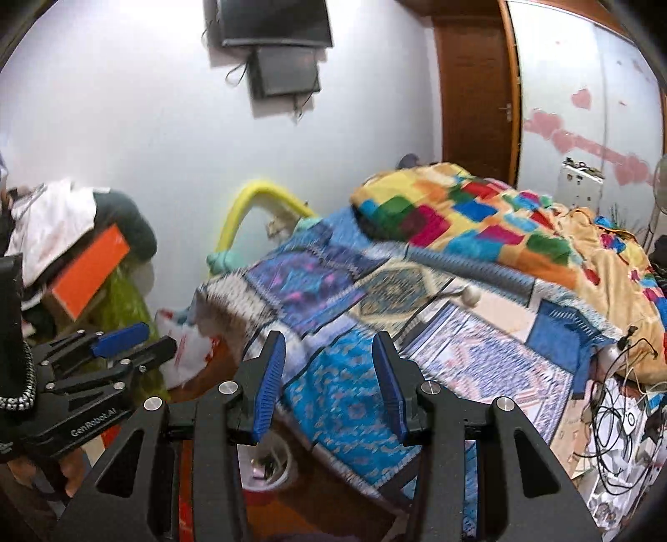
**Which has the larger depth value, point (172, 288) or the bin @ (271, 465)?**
point (172, 288)

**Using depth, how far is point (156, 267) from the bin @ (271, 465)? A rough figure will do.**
about 933 millimeters

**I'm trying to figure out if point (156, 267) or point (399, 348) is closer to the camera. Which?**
point (399, 348)

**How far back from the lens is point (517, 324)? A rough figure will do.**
about 399 millimeters

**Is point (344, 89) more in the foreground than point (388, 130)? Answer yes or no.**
yes

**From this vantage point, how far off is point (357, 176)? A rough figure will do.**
about 1751 millimeters

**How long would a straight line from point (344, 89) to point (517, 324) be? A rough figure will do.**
about 1639 millimeters

